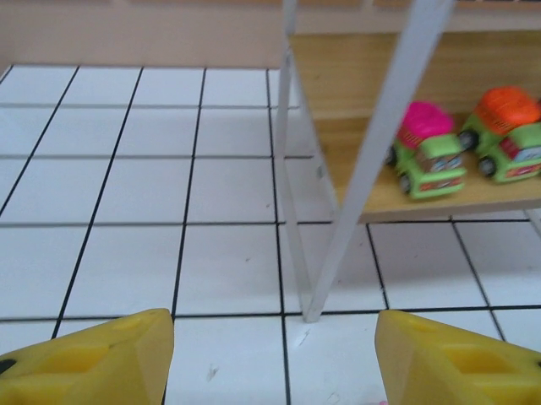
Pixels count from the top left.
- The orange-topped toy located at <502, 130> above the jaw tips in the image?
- Yes
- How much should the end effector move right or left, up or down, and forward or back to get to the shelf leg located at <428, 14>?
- Right by 1.7 inches; up by 3.1 inches; forward by 1.5 inches
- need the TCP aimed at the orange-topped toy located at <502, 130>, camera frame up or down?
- Up
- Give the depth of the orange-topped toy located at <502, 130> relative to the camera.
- 7.4 inches
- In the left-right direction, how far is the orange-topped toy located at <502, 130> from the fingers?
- Right by 5.1 inches
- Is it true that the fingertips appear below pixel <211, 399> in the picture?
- No
